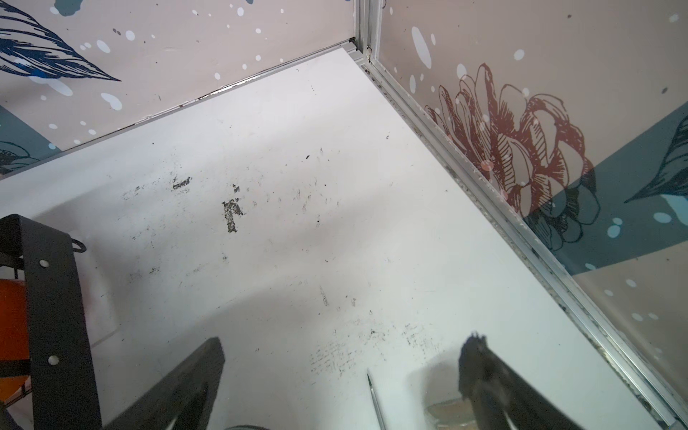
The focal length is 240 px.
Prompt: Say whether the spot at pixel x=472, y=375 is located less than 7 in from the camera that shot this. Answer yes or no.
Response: Yes

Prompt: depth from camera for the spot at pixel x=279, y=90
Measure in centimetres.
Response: Maybe 41.5 cm.

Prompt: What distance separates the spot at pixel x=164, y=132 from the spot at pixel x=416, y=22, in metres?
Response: approx 0.427 m

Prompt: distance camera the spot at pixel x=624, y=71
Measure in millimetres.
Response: Roughly 195 mm.

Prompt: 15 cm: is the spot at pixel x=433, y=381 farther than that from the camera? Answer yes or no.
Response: Yes

